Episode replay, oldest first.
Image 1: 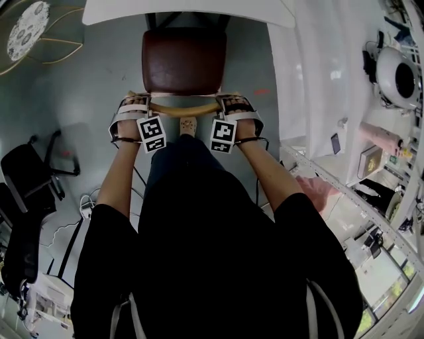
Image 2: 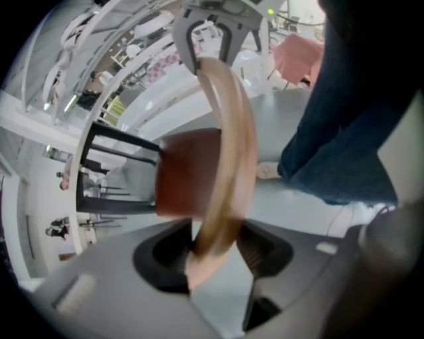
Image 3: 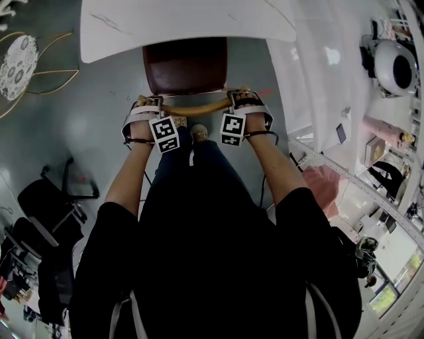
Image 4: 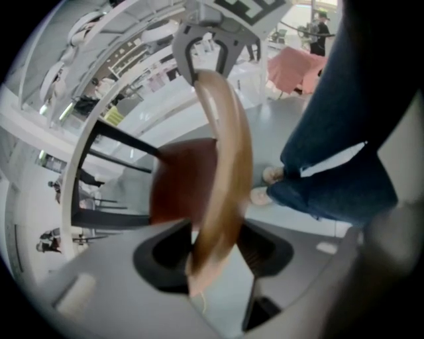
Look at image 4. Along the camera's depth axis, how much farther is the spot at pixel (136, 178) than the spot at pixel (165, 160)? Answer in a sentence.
The spot at pixel (136, 178) sits deeper in the scene than the spot at pixel (165, 160), by 60.6 cm.
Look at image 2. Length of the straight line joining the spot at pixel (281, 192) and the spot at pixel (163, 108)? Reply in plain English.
Straight-line distance, the spot at pixel (281, 192) to the spot at pixel (163, 108): 223.4 cm.
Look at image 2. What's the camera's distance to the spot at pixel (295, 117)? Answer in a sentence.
From the lens, the spot at pixel (295, 117) is about 66.3 cm away.
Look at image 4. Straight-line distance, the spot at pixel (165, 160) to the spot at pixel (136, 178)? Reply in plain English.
Straight-line distance, the spot at pixel (165, 160) to the spot at pixel (136, 178): 94.6 cm.
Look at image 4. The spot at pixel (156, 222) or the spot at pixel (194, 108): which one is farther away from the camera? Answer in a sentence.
Comparing how far the spot at pixel (156, 222) and the spot at pixel (194, 108) are from the camera, the farther is the spot at pixel (194, 108).
